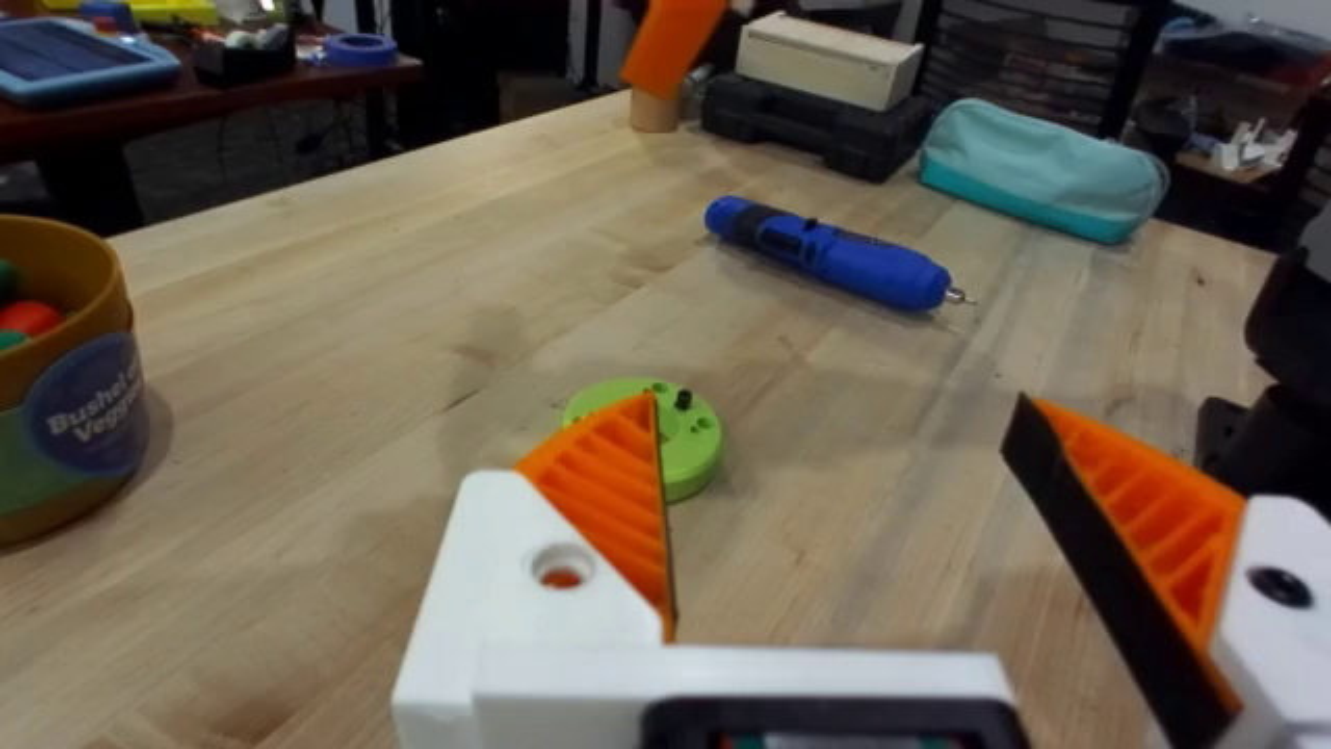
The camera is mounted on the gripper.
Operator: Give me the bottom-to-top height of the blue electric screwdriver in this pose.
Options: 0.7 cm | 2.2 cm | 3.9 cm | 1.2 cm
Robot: 3.9 cm
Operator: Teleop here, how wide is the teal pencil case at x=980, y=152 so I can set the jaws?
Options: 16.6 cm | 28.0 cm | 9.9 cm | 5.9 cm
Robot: 9.9 cm
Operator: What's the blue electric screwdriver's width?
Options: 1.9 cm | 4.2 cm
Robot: 4.2 cm
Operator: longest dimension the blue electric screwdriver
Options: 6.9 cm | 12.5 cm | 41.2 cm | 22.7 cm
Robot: 22.7 cm
